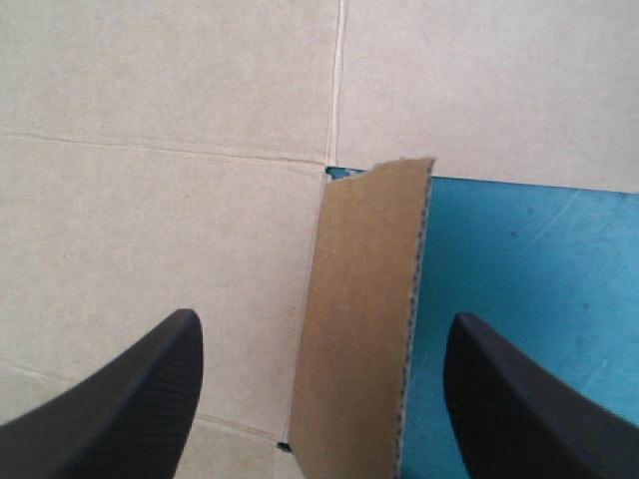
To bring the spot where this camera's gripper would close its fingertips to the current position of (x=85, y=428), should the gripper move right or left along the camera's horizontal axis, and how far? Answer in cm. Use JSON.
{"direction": "left", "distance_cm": 3.4}

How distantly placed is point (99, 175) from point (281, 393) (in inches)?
4.70

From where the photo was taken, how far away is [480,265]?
169 millimetres

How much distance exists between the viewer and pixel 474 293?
0.17 m

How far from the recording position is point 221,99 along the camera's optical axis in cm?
19.4

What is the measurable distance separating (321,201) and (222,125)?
5.1 cm

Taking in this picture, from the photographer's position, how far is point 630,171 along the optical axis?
0.15m

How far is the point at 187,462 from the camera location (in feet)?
0.69

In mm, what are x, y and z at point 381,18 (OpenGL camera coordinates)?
(22, 69, -173)

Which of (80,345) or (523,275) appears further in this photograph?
(80,345)

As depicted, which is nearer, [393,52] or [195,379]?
[195,379]

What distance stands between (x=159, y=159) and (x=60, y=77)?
6.1 centimetres

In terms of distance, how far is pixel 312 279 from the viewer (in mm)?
183

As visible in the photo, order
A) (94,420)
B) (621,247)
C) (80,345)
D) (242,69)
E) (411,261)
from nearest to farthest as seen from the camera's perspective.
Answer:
(94,420)
(411,261)
(621,247)
(242,69)
(80,345)

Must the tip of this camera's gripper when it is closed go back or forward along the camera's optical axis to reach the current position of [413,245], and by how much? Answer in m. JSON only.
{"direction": "back", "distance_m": 0.022}

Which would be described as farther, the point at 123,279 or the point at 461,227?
the point at 123,279

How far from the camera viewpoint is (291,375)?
19.2 centimetres

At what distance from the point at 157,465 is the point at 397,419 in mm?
47

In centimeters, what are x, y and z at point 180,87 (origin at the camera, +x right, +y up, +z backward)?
(-5.5, 5.2, -19.9)

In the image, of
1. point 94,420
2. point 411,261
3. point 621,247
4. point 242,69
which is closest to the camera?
point 94,420

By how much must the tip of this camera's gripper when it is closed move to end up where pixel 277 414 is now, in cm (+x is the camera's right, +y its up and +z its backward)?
(-1.7, -4.6, -7.3)

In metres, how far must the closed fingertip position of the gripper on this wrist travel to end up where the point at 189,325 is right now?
0.03

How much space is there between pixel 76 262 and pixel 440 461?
0.17 meters

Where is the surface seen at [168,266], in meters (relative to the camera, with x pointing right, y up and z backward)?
(-0.062, -0.021, -0.206)

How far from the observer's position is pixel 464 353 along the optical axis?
0.11 metres

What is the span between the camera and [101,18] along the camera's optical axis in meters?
0.21
